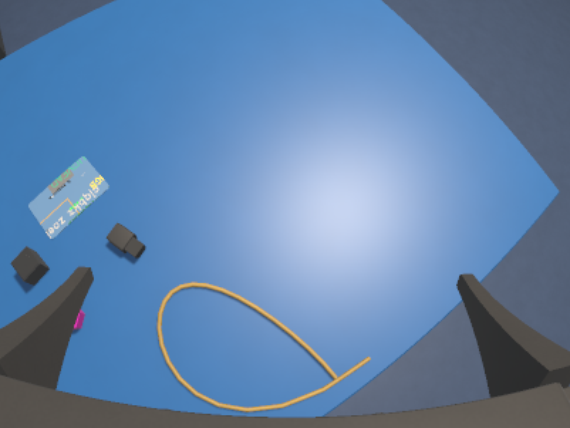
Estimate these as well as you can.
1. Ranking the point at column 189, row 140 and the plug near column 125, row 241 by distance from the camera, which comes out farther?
point at column 189, row 140
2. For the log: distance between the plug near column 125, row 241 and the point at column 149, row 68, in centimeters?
22.2
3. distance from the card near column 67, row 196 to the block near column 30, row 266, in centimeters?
8.9
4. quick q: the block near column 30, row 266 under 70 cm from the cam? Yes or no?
Yes.
